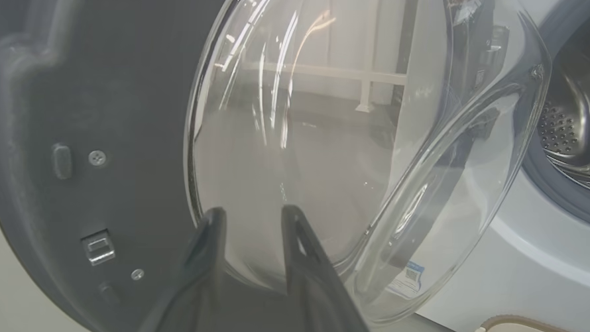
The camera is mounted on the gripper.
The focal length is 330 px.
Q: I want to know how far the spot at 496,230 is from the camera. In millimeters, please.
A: 480 millimeters
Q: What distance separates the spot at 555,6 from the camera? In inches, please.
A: 14.7 inches
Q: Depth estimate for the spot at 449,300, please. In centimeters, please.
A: 56.8 centimeters
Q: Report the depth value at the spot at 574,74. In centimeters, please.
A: 63.5 centimeters
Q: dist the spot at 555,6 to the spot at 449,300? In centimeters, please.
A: 44.7 centimeters
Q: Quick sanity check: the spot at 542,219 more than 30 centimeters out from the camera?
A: Yes
